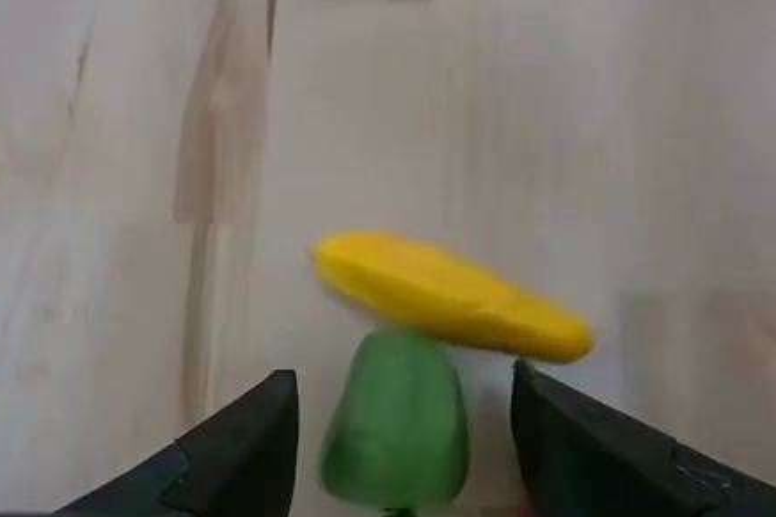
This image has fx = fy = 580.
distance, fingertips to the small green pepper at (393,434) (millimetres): 8
